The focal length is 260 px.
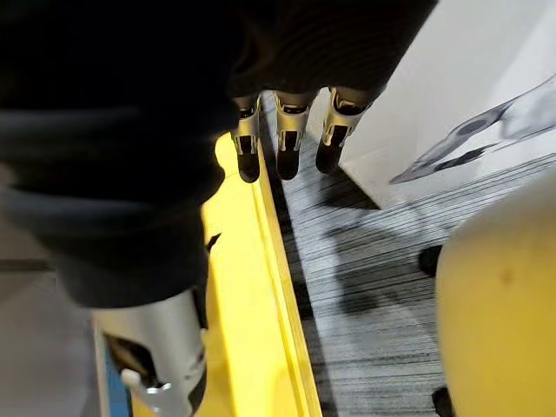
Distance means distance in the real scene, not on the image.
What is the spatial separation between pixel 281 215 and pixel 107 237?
63.7cm

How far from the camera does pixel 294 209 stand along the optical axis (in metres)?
0.664

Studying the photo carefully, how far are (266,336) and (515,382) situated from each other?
34.1 cm

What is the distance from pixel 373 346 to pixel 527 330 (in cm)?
51.1

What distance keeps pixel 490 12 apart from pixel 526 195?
3.86 inches

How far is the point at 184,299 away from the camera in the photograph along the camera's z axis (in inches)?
2.52

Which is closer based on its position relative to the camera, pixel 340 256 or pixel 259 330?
pixel 259 330

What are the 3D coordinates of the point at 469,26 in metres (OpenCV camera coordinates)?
(0.109, -0.105, 0.141)

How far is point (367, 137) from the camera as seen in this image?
240mm

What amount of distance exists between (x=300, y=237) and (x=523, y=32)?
53.0 cm

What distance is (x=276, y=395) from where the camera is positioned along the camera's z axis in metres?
0.391

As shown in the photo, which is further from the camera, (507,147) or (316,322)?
(316,322)

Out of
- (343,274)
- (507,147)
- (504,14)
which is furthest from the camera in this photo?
(343,274)

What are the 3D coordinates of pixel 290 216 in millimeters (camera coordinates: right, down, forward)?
(54, -5, 668)

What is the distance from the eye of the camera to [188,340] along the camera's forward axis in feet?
0.231

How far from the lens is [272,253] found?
428 mm

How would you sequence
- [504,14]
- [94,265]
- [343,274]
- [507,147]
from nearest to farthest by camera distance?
[94,265] → [504,14] → [507,147] → [343,274]

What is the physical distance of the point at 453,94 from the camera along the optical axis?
20.1cm

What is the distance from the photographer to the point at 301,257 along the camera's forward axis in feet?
2.127

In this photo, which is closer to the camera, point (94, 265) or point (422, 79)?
point (94, 265)

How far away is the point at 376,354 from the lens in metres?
0.542

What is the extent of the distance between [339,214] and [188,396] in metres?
0.557

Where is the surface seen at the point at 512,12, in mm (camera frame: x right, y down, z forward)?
(133, -112, 137)
